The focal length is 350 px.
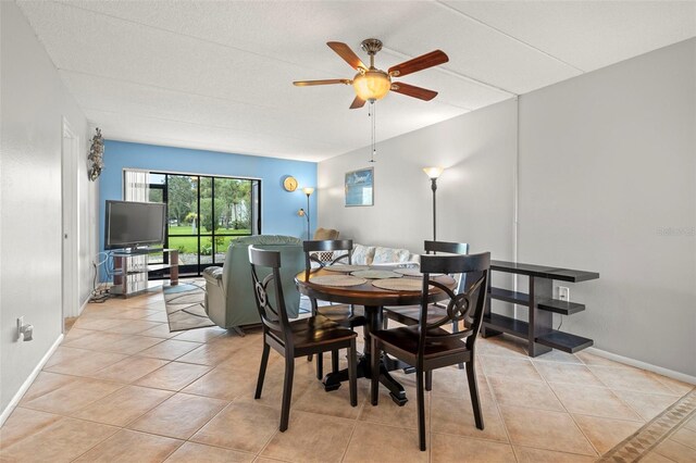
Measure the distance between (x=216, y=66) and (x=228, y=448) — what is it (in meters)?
2.80

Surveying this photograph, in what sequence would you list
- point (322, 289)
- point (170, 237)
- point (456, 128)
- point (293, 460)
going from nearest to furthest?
point (293, 460), point (322, 289), point (456, 128), point (170, 237)

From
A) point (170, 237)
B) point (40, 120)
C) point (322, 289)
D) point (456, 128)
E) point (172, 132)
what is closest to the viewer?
point (322, 289)

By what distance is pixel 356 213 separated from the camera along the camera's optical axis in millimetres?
6406

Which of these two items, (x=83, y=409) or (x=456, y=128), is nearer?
(x=83, y=409)

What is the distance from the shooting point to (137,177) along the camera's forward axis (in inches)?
234

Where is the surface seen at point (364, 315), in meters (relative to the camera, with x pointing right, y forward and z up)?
(0.12, 2.47, -0.59)

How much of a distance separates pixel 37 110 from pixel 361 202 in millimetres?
4461

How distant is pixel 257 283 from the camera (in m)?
2.12

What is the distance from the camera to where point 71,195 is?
3820 millimetres

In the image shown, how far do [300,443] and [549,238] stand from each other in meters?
2.83

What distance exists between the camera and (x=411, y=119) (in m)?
4.41

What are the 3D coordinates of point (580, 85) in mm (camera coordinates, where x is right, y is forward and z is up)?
(2023, 3049, 1274)

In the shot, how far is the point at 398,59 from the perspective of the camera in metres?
2.80

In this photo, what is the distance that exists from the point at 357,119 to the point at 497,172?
1.82 metres

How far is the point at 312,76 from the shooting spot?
10.3ft

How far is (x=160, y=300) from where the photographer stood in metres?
4.82

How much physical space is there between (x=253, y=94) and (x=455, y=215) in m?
2.69

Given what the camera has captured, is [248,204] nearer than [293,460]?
No

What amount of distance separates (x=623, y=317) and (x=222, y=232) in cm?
642

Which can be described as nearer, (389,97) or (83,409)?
(83,409)

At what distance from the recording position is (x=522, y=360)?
2.82m

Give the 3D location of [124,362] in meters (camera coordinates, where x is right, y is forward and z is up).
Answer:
(-1.73, 2.71, -1.01)
